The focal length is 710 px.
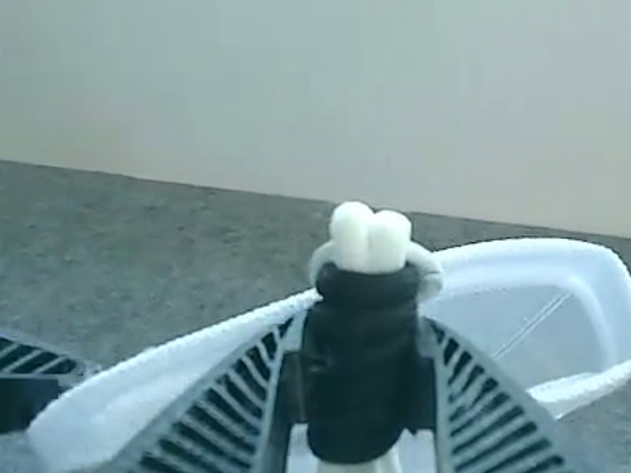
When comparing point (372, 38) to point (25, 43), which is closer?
point (372, 38)

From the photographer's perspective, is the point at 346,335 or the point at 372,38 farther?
the point at 372,38

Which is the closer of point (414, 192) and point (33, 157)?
point (414, 192)

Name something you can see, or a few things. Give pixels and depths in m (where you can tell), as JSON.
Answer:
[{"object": "pale wall", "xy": [590, 58], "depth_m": 0.452}, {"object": "pouch", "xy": [559, 308]}]

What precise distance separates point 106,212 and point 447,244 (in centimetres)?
26.1

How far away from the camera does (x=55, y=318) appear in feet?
1.50

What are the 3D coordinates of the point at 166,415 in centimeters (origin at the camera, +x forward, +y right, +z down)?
(9.7, -1.9, 2.3)

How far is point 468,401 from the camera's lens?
0.321ft

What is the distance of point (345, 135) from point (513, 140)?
127mm

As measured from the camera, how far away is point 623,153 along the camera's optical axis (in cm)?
47.9

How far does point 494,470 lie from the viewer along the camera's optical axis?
85mm

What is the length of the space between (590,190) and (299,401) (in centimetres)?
44.0

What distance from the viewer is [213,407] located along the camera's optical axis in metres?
0.10

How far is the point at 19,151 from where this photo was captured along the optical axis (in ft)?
2.08

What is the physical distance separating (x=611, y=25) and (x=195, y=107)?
12.24 inches

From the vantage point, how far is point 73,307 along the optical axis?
466 millimetres

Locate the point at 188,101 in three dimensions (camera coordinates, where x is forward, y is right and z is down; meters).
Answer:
(0.559, -0.098, -0.105)

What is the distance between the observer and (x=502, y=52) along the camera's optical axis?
0.47 meters
